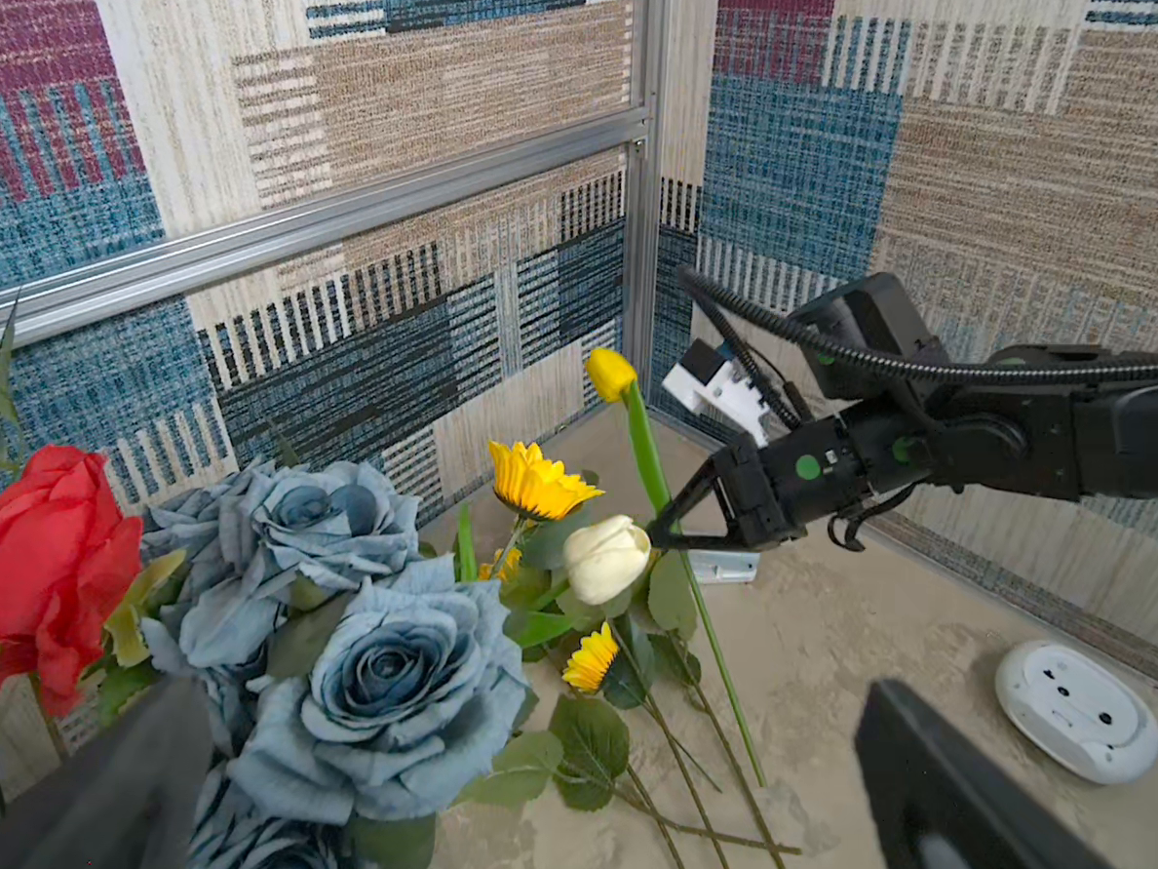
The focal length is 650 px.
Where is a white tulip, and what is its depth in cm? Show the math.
Pixel: (605, 557)
Edge pixels: (567, 578), (650, 545)
Size in the image = sqrt((650 - 567)^2 + (578 - 545)^2) = 89 px
Actual size ≈ 4.4 cm
Depth = focal length * actual size / size in the image = 650 * 4.4 / 89 = 32.1 cm
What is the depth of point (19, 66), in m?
0.403
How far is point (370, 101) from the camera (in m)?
0.578
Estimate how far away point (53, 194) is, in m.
0.438
